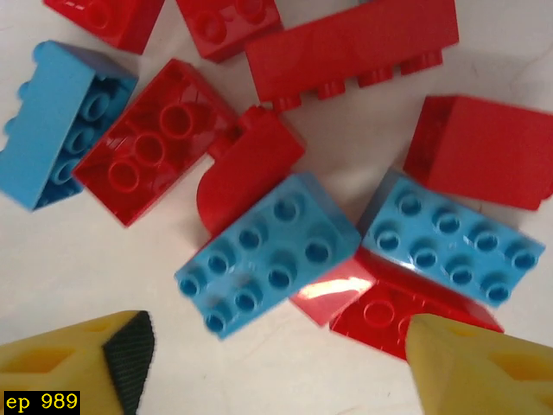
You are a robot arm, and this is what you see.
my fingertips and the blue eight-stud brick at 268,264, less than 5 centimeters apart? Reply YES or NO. YES.
